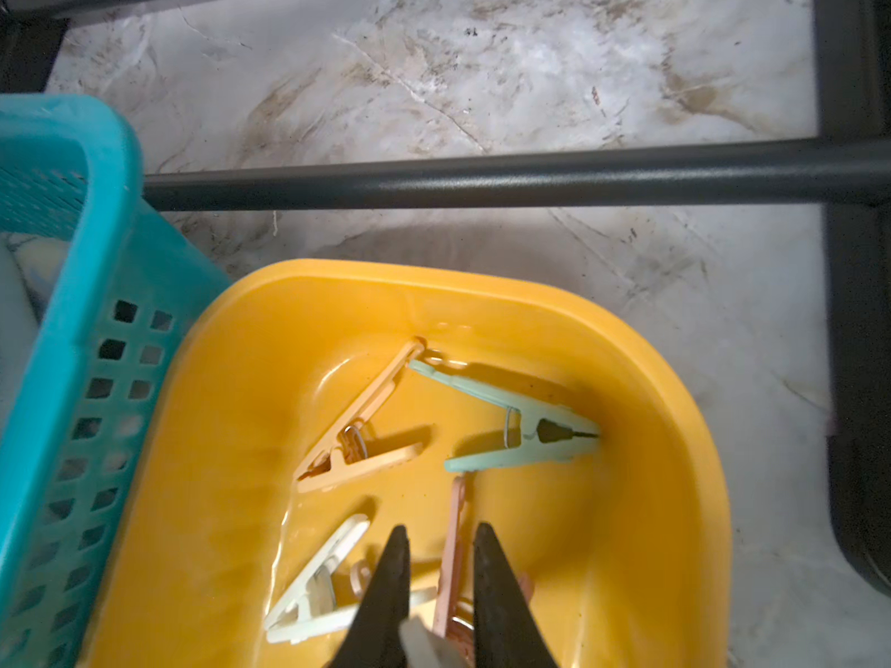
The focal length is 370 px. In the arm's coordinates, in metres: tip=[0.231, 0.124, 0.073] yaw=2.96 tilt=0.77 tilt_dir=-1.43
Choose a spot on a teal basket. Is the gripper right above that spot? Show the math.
Teal basket: at (25, 163)
Where the gripper would land: (486, 509)
Gap right in the picture: about -0.138 m
Gap up in the picture: about 0.108 m
Picture right, in the arm's axes = (cos(yaw), sin(yaw)) = (cos(2.96), sin(2.96)) = (-0.984, 0.181)
Picture up, in the arm's axes = (-sin(yaw), cos(yaw)) = (-0.181, -0.984)
Move = gap right * picture right + gap up * picture up = -0.138 * (-0.984, 0.181) + 0.108 * (-0.181, -0.984) = (0.116, -0.131) m
New position = tip + move = (0.231, 0.124) + (0.116, -0.131) = (0.347, -0.007) m
Length of the move = sqrt(0.116^2 + (-0.131)^2) = 0.175 m
Lined up (within 0.02 m)? 0.175 >= 0.02, so no
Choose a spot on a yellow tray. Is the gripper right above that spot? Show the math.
Yellow tray: at (612, 525)
Where the gripper would land: (486, 509)
Gap right in the picture: about 0.044 m
Gap up in the picture: about -0.002 m
Picture right, in the arm's axes = (cos(yaw), sin(yaw)) = (cos(2.96), sin(2.96)) = (-0.984, 0.181)
Picture up, in the arm's axes = (-sin(yaw), cos(yaw)) = (-0.181, -0.984)
Move = gap right * picture right + gap up * picture up = 0.044 * (-0.984, 0.181) + (-0.002) * (-0.181, -0.984) = (-0.043, 0.010) m
New position = tip + move = (0.231, 0.124) + (-0.043, 0.010) = (0.188, 0.134) m
Length of the move = sqrt((-0.043)^2 + 0.010^2) = 0.044 m
Lined up (within 0.02 m)? 0.044 >= 0.02, so no
